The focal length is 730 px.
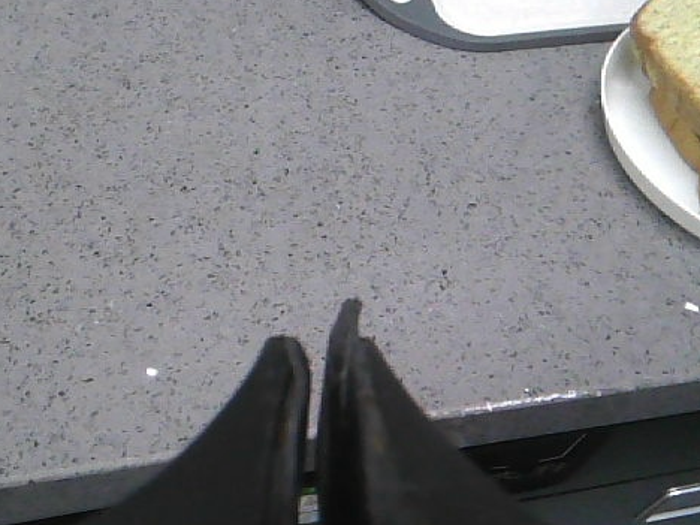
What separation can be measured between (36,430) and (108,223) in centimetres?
9.8

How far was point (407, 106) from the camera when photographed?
0.384m

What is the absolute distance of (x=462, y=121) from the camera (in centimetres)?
38.0

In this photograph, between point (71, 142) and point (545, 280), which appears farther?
point (71, 142)

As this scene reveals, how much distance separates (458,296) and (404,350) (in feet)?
0.119

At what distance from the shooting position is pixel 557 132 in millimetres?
378

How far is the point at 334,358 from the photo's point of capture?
11.8 centimetres

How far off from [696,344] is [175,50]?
0.979ft

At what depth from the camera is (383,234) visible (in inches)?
13.27

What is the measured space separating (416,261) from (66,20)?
0.827 ft

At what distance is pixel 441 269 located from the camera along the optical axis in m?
0.328

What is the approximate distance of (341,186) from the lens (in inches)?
13.85

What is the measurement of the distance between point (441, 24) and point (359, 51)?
5.0cm

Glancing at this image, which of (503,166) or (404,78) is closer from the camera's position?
(503,166)

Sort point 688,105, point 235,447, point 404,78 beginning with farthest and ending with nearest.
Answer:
point 404,78 → point 688,105 → point 235,447

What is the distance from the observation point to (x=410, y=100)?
1.268ft

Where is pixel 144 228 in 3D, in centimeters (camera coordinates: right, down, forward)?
(-9.4, -1.6, 33.3)

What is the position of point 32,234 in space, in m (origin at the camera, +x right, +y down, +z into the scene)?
(-0.144, -0.013, 0.329)

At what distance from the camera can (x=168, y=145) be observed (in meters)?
0.362

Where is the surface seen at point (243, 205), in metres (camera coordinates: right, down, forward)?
(-0.050, -0.027, 0.343)

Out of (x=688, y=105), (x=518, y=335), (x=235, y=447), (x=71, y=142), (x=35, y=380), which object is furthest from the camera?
(x=71, y=142)

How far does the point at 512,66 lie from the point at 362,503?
0.360 meters

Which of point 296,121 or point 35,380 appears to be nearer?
point 35,380
